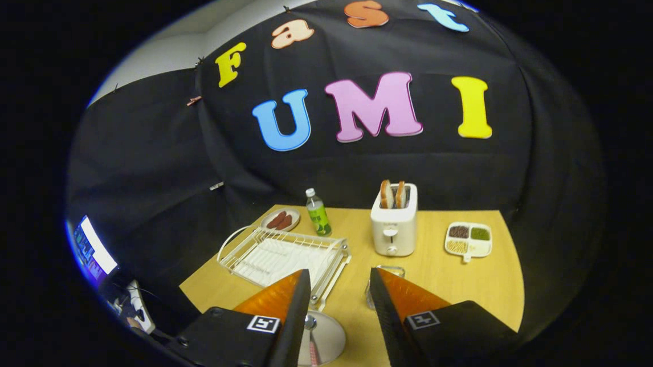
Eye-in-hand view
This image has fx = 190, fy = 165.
**Question:** Where along the depth axis is the table at (x=472, y=281), counting from the camera? In metres, please. Roughly is fine.
**Answer:** 0.30 metres

**Question:** Where along the depth axis is the point at (x=243, y=195), counting from the camera? In metres, please. Roughly is fine.
**Answer:** 1.18 metres

**Question:** Where along the depth axis is the plate at (x=326, y=337), counting from the camera? In metres, please. Roughly is fine.
**Answer:** 0.27 metres

